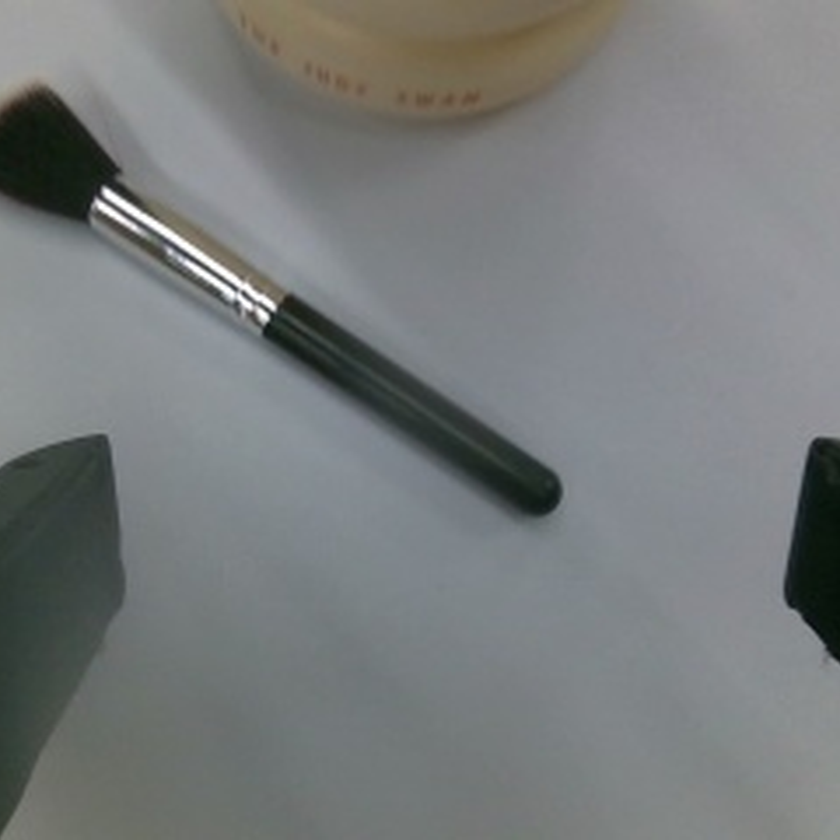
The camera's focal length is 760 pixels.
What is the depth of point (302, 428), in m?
0.175
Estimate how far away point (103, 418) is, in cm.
17.4
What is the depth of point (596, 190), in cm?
17.8
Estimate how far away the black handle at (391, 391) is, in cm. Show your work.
True span ≈ 7.3 cm
Edges: (278, 315), (557, 503)
Span in pixels = √((557 − 278)² + (503 − 315)²) = 336 px
Distance from the camera = focal length × true span / span in pixels = 760 × 7.3 / 336 = 16.5 cm
